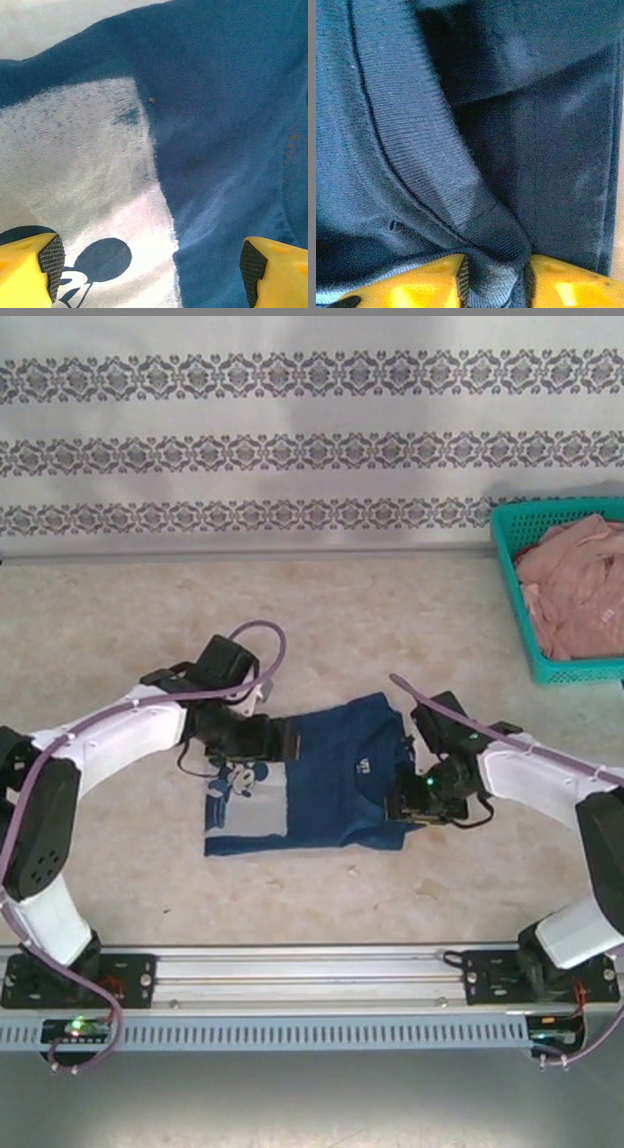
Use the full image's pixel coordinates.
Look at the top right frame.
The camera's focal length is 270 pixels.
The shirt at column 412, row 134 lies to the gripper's left.
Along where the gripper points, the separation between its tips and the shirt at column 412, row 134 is 0.6 cm.
